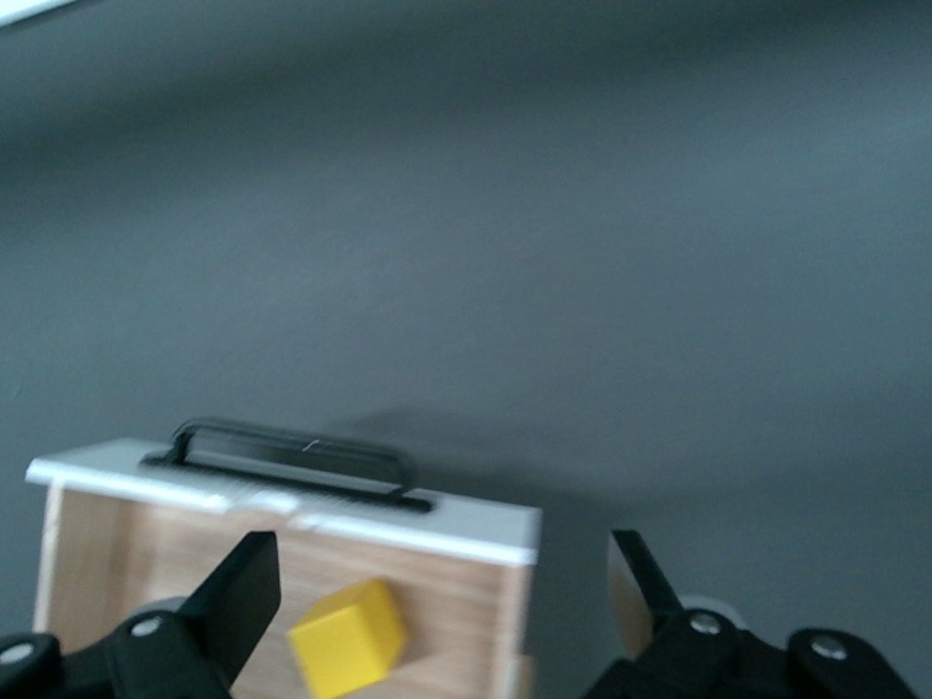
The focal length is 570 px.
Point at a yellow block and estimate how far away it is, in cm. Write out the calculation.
Location: (347, 641)
Endpoints: (297, 660), (400, 619)
Span in pixels = sqrt((400 - 297)**2 + (660 - 619)**2) = 111 px
Actual span ~ 7.3 cm
Distance = focal length * actual span / span in pixels = 570 * 7.3 / 111 = 37.5 cm
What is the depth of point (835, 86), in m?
0.43
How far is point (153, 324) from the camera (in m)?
0.53
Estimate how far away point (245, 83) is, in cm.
49.6
